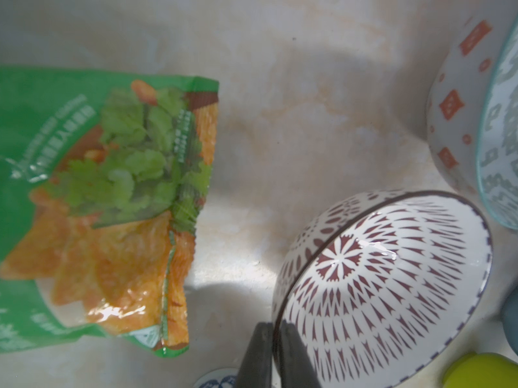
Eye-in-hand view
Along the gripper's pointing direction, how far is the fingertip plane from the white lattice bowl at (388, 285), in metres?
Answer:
0.037 metres
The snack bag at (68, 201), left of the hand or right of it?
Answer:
left
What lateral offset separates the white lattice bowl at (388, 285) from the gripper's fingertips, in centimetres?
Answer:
right 7.5 centimetres
